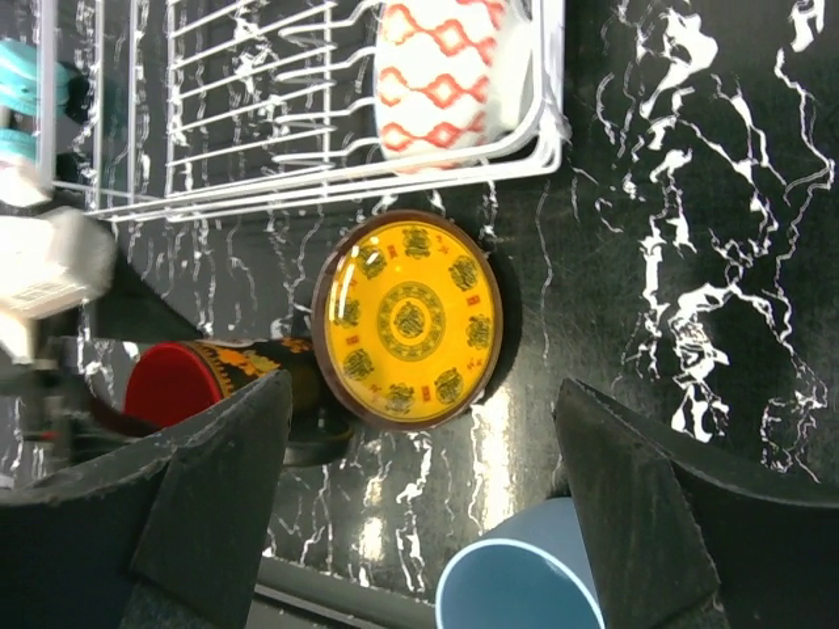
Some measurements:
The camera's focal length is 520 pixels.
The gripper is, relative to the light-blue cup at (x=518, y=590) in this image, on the left.
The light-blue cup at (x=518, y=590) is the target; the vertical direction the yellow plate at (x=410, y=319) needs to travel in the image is down.
